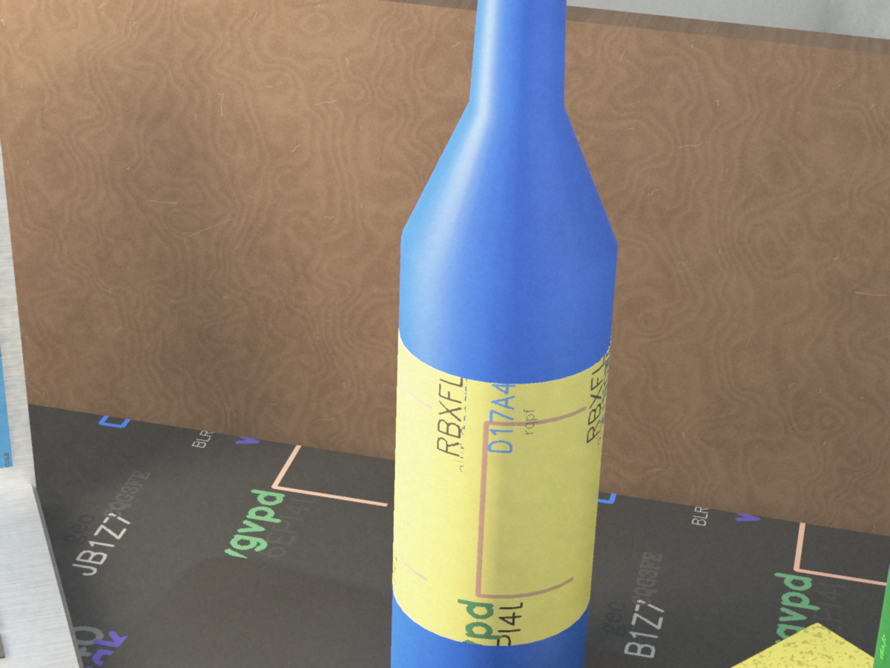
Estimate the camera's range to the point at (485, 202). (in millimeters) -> 643 mm
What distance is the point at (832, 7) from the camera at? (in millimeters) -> 4324 mm
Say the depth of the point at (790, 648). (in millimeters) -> 733 mm
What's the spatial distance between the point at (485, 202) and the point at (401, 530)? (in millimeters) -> 140 mm
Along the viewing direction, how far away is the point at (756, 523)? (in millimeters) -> 868 mm
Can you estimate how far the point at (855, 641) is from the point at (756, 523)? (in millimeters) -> 91 mm
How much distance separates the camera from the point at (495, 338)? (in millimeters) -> 652 mm
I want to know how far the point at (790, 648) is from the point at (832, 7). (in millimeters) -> 3762 mm
